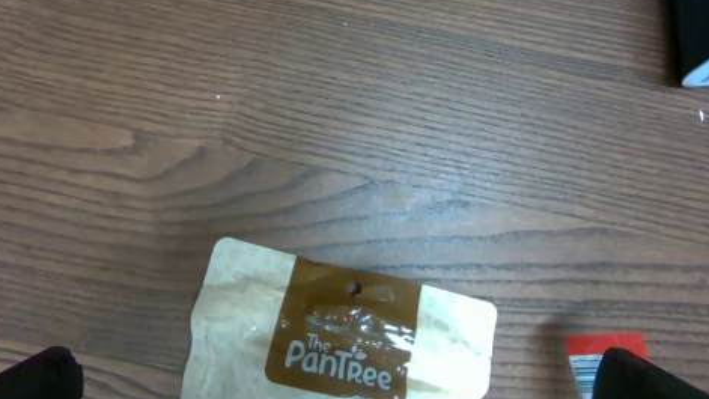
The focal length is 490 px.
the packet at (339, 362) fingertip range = 15.1 cm.
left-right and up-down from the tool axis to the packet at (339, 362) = 0.6 cm right / 10.3 cm down.
